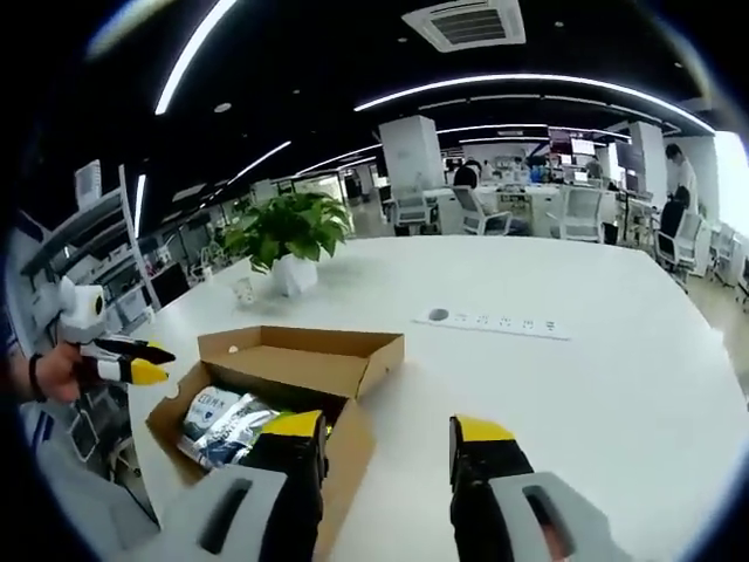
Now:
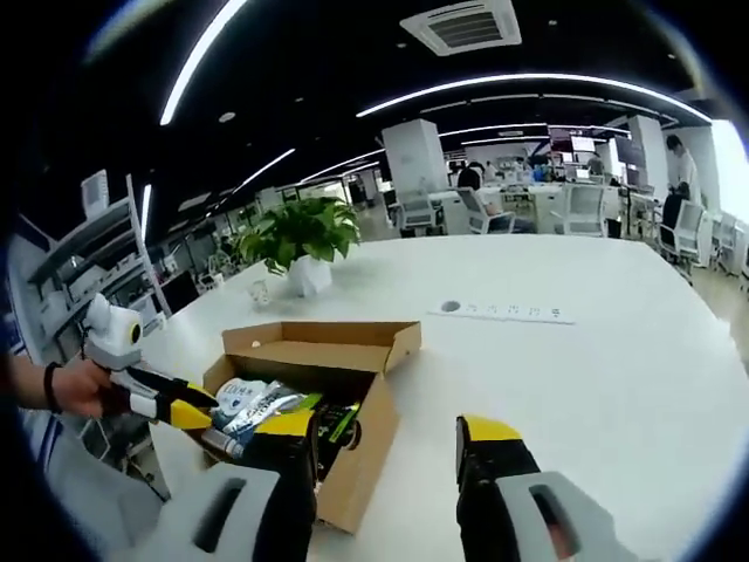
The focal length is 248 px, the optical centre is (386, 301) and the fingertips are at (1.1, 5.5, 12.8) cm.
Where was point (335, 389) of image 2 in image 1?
[308, 406]
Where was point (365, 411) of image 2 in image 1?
[334, 440]
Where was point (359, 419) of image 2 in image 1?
[327, 449]
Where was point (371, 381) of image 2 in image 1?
[343, 404]
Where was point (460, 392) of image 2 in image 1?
[444, 412]
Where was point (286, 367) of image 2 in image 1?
[258, 380]
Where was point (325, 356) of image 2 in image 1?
[302, 367]
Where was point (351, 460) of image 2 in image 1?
[330, 483]
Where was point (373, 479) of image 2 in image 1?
[347, 504]
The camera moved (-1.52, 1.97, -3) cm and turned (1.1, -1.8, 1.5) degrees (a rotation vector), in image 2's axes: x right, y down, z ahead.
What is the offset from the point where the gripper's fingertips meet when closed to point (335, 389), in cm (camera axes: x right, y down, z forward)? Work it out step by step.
Match in image 1: (308, 406)
Lens distortion: too large to triangulate
Estimated depth ~ 27.4 cm
Right of the camera ~ -6.1 cm
Down from the camera ~ 10.2 cm
Offset = (right, down, depth) - fingertips = (-6.1, 10.2, 27.4) - (1.1, 5.5, 12.8) = (-7.2, 4.7, 14.6) cm
Between the fingers? no
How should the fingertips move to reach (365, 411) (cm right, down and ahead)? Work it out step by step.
Match in image 1: (334, 440)
Lens distortion: too large to triangulate
Estimated depth ~ 20.0 cm
Right of the camera ~ -1.8 cm
Down from the camera ~ 9.5 cm
Offset = (right, down, depth) - fingertips = (-1.8, 9.5, 20.0) - (1.1, 5.5, 12.8) = (-2.9, 4.0, 7.2) cm
Between the fingers? no
